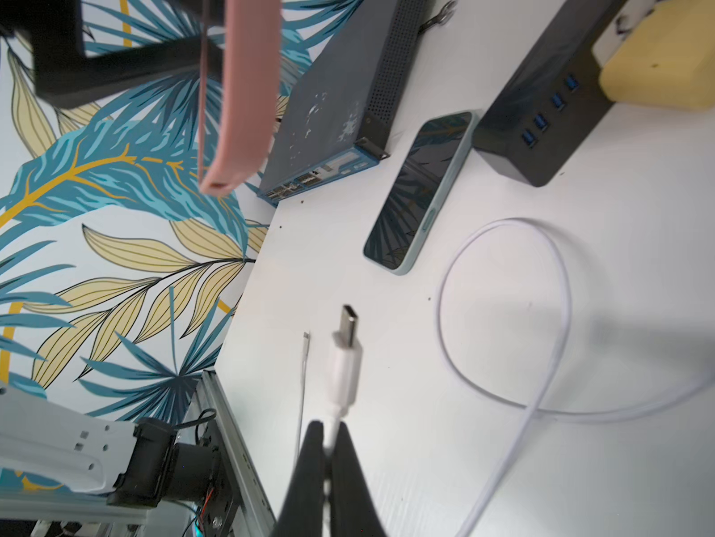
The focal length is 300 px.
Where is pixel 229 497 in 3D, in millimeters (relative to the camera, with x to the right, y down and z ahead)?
(-157, 258, 352)

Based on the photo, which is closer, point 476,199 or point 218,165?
point 218,165

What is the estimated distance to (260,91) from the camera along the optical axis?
0.190 ft

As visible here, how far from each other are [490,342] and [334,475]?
15.2 centimetres

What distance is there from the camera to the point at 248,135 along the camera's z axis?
2.36 inches

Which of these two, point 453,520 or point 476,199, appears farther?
point 476,199

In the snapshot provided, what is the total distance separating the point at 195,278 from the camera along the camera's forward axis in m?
0.668

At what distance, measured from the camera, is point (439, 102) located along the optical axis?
1.099 feet

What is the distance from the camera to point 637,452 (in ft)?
0.440

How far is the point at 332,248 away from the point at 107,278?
20.20 inches

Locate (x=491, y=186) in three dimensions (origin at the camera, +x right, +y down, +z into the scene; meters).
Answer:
(0.100, -0.058, 0.241)

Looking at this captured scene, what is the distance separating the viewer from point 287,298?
0.459 metres

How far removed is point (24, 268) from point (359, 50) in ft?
2.274

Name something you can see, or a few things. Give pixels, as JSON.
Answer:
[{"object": "charging cable", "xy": [344, 368]}]

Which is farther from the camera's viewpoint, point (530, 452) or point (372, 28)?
point (372, 28)

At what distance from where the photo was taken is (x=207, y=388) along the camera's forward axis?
60.5 centimetres

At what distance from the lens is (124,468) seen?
1.001 feet

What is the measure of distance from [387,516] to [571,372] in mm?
143
